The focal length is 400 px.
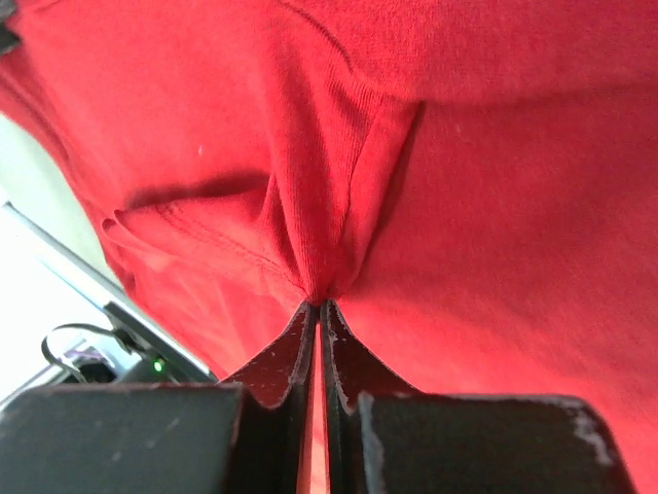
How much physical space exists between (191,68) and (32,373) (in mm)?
704

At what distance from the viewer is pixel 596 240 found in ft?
0.284

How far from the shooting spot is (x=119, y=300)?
1.280ft

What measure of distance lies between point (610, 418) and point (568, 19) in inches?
4.30

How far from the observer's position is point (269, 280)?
169mm

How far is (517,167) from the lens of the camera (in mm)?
87

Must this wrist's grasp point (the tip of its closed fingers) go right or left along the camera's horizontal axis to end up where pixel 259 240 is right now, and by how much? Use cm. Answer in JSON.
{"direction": "left", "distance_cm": 2.2}

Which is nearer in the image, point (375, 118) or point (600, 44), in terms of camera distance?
point (600, 44)

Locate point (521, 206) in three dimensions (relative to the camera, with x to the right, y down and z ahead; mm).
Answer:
(44, -10, 92)

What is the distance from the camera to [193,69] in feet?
0.416

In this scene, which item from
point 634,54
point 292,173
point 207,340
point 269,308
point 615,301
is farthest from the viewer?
point 207,340

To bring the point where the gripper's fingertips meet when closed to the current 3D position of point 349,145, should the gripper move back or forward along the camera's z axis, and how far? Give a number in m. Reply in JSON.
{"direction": "back", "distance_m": 0.044}

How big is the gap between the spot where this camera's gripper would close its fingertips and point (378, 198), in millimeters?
54

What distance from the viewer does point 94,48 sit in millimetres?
151

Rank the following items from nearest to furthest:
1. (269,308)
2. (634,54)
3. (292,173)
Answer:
(634,54) < (292,173) < (269,308)

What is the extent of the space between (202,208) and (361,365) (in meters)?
0.102

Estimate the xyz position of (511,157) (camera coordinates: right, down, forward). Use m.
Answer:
(0.040, -0.020, 0.087)

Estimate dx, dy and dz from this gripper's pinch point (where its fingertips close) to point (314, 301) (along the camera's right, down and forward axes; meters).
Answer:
(-0.001, -0.003, -0.013)

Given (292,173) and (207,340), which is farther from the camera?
(207,340)

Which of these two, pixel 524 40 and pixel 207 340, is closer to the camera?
pixel 524 40

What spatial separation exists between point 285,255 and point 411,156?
0.189 ft

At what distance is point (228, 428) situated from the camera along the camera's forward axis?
31 mm

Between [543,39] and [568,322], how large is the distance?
70 mm

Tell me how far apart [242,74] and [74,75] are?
10.4 centimetres

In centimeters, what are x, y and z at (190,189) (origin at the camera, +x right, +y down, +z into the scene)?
(-5.9, -2.6, 17.3)

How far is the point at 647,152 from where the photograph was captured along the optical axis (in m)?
0.072

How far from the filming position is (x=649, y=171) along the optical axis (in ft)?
0.240
